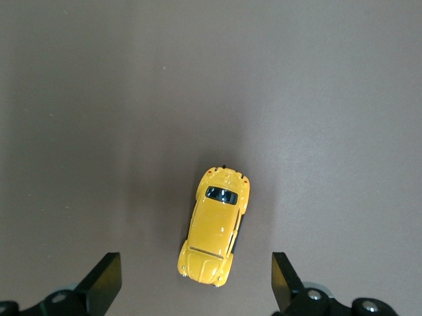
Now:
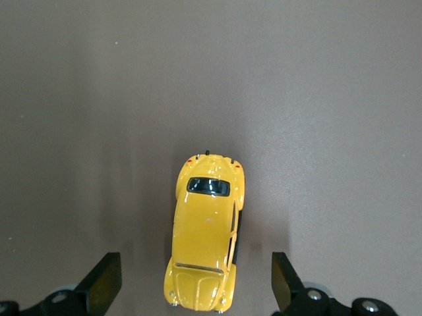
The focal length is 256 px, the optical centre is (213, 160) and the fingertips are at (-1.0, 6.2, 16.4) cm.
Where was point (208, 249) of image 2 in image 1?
[214, 240]
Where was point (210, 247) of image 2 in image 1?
[215, 239]
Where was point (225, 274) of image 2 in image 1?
[224, 259]
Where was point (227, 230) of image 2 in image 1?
[231, 229]
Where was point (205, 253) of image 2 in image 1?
[212, 243]
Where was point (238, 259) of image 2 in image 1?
[236, 250]
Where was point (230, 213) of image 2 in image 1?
[234, 217]
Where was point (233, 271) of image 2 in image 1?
[231, 258]
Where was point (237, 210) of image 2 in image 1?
[240, 214]
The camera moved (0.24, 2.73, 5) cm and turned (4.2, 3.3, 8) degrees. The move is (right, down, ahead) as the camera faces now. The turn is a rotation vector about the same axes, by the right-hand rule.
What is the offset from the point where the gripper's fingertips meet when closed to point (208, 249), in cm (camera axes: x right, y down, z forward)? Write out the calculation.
In image 1: (214, 240)
Lens distortion: small
Corrected for the turn = (214, 240) rotated by (-4.2, -3.3, -8) degrees = (212, 261)
Disparity in y = 261 - 249 = 12 px
Pixels from centre = 261 - 160 = 101 px
Depth = (focal length * move down - pixels from centre * move ahead) / disparity = (256 * 2.73 - 101 * 5) / 12 = (698.88 - 505) / 12 = 193.88 / 12 = 16.2 cm
Right of the camera = (x - centre x) * depth / focal length = (208 - 213) * 16.2 / 256 = -0.3 cm
Down from the camera = (y - centre y) * depth / focal length = (249 - 160) * 16.2 / 256 = 5.6 cm
From the fingertips = (right, down, depth) - fingertips = (-0.3, 5.6, 16.2) - (-1.0, 6.2, 16.4) = (0.7, -0.6, -0.2) cm
Between the fingers? yes
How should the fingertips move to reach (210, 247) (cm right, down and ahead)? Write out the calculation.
In image 1: (215, 239)
Lens distortion: small
Corrected for the turn = (215, 239) rotated by (-4.2, -3.3, -8) degrees = (213, 260)
Disparity in y = 260 - 247 = 13 px
Pixels from centre = 260 - 160 = 100 px
Depth = (focal length * move down - pixels from centre * move ahead) / disparity = (256 * 2.73 - 100 * 5) / 13 = (698.88 - 500) / 13 = 198.88 / 13 = 15.3 cm
Right of the camera = (x - centre x) * depth / focal length = (210 - 213) * 15.3 / 256 = -0.2 cm
Down from the camera = (y - centre y) * depth / focal length = (247 - 160) * 15.3 / 256 = 5.2 cm
From the fingertips = (right, down, depth) - fingertips = (-0.2, 5.2, 15.3) - (-1.0, 6.2, 16.4) = (0.8, -1.0, -1.1) cm
Between the fingers? maybe
